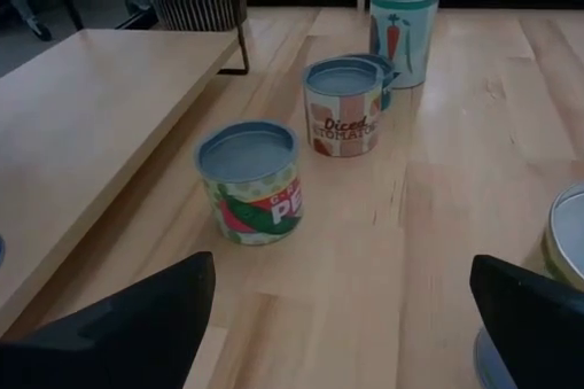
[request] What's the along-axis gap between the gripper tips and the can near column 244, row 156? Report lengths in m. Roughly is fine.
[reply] 0.14 m.
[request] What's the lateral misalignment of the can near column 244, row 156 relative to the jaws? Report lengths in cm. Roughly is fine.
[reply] 6 cm to the left.
